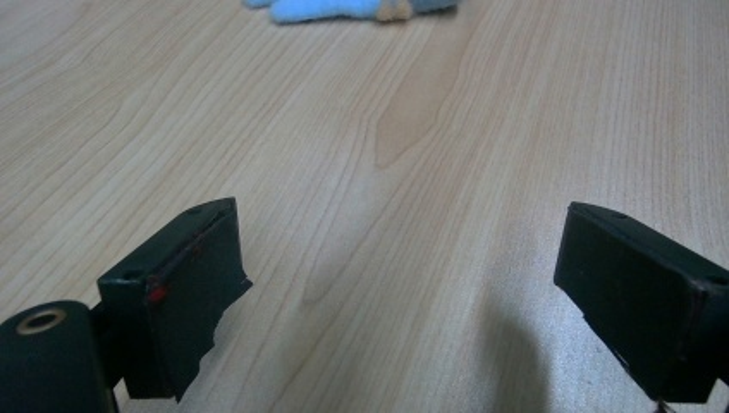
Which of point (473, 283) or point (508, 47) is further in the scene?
point (508, 47)

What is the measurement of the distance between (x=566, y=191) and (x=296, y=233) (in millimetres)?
97

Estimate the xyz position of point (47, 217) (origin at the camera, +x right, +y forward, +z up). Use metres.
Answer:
(-0.121, 0.142, -0.004)

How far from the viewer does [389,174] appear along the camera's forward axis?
0.463 ft

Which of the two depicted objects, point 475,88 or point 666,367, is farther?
point 475,88

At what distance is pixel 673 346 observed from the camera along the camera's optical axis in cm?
6.2

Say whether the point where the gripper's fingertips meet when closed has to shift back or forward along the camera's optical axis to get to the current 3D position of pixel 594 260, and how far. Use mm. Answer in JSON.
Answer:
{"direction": "back", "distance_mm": 32}

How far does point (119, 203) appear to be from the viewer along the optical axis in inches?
5.62

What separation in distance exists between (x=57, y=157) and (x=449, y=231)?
16.7 centimetres

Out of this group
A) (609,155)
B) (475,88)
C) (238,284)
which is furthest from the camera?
(475,88)

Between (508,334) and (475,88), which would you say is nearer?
(508,334)

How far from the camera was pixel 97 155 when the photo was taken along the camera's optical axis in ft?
0.52

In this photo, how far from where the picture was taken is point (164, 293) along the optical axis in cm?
6.5

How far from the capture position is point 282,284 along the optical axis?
0.12 meters

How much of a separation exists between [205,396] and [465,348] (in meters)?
0.07

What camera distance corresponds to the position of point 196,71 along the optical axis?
0.610 feet

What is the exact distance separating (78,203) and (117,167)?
2.0cm

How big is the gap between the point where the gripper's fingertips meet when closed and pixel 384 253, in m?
0.01

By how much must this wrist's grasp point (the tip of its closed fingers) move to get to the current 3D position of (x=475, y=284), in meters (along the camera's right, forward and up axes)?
(0.024, 0.003, -0.018)

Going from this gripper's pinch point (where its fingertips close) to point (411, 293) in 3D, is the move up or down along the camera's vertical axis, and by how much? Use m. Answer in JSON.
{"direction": "down", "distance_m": 0.020}

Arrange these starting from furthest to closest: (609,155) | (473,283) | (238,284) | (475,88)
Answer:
(475,88) > (609,155) > (473,283) > (238,284)

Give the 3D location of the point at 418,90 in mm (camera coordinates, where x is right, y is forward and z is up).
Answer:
(25, 167, 52)

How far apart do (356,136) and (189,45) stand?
0.381 feet

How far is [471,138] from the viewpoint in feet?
0.49

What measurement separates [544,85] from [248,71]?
13.8 cm

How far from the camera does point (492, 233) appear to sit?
0.12 metres

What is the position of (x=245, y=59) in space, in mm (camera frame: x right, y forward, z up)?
(-60, 188, 75)
